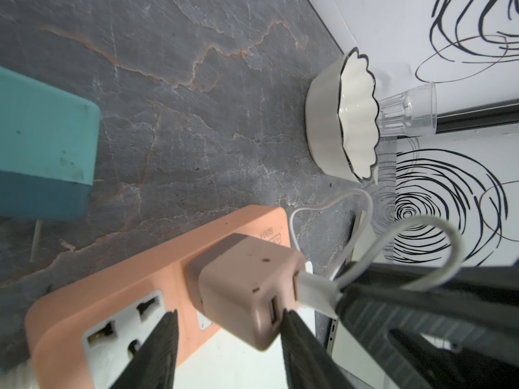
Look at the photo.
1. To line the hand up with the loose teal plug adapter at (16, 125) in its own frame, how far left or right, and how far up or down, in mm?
left 70 mm and up 72 mm
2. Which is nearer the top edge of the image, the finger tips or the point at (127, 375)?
the finger tips
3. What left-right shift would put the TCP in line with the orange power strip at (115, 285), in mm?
left 49 mm
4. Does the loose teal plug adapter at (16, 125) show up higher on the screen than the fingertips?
yes
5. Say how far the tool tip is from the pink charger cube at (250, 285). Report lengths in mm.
about 19 mm
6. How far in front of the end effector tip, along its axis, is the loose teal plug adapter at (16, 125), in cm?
about 1.5 cm
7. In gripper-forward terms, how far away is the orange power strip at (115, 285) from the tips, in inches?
about 0.3 in
